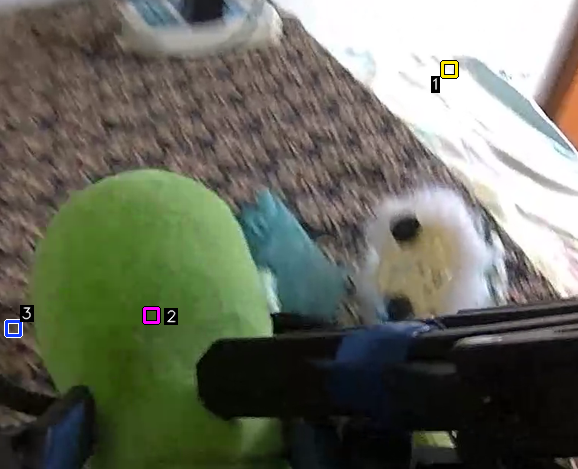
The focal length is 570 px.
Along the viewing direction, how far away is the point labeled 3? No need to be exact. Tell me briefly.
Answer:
321 mm or so.
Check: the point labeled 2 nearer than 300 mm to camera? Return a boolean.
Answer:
true
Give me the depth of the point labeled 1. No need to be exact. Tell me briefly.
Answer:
It's roughly 968 mm from the lens.
